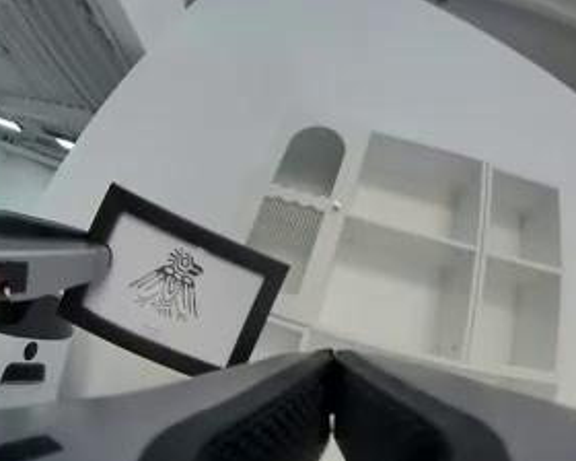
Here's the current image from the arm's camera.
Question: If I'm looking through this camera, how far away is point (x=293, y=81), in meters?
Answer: Its depth is about 1.369 meters.

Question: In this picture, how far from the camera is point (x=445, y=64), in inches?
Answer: It's 52.1 inches away.

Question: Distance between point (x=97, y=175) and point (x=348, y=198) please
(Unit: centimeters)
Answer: Just about 115.0 centimeters.

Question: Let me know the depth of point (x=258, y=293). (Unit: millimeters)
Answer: It's 250 millimeters away.

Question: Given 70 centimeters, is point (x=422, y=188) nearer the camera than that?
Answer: No

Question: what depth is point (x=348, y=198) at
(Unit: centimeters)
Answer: The depth is 85.2 centimeters.

